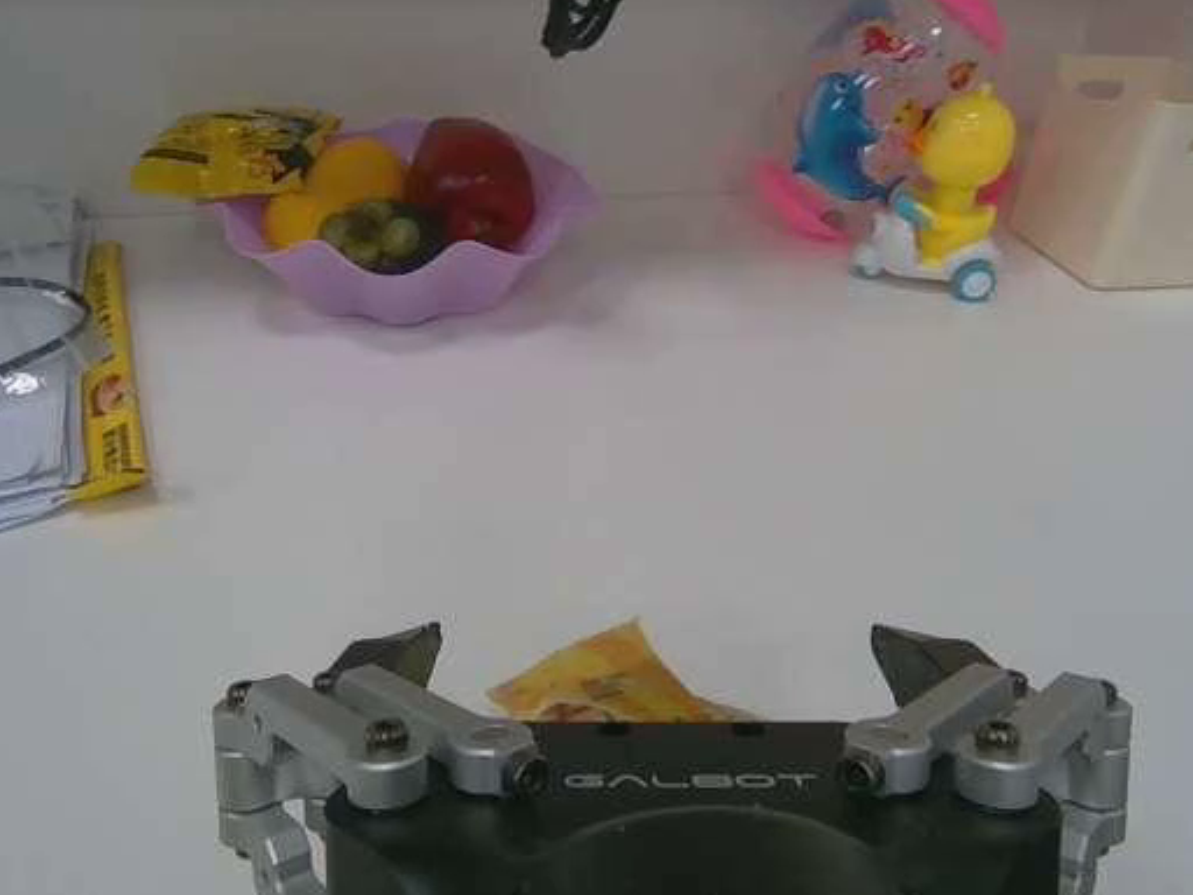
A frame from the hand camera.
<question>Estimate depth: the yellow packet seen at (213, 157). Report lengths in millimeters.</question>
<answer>500</answer>
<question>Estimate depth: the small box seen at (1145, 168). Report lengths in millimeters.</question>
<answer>548</answer>
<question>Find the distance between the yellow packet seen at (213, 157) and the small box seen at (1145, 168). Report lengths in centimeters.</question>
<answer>54.6</answer>
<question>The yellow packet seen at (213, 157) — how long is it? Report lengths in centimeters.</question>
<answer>9.6</answer>
